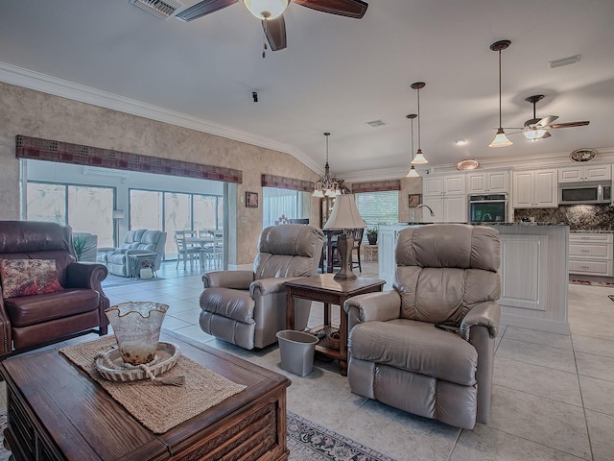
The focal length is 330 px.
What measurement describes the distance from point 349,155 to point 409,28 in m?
4.68

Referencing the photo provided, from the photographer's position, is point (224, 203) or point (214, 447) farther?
point (224, 203)

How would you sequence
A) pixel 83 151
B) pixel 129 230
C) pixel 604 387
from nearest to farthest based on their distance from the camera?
pixel 604 387 < pixel 83 151 < pixel 129 230

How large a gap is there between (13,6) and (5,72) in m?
1.29

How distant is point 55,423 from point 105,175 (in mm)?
8954

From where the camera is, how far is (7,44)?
3230 mm

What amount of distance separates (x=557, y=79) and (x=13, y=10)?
5.58 metres

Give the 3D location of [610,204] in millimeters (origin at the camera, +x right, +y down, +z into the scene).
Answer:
(5512, -479, 5953)

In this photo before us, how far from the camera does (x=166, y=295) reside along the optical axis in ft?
15.8

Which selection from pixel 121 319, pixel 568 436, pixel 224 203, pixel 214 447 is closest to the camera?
pixel 214 447

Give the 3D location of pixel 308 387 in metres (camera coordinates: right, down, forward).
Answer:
(0.01, 1.03, 2.15)

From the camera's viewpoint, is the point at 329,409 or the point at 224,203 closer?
the point at 329,409

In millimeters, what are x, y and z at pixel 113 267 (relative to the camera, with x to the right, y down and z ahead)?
(-4115, 786, 6980)

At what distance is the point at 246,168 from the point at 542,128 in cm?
469

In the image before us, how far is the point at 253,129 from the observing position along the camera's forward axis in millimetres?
6039

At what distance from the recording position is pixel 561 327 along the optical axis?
312 centimetres

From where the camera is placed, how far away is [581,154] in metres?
6.17

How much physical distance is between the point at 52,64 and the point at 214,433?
14.3 ft

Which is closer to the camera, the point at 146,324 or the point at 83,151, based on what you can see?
the point at 146,324

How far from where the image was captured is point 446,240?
2285mm

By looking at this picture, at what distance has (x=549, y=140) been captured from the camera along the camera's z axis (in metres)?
6.01

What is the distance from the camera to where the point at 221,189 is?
10859 millimetres

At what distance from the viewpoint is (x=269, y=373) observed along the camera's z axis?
54.2 inches
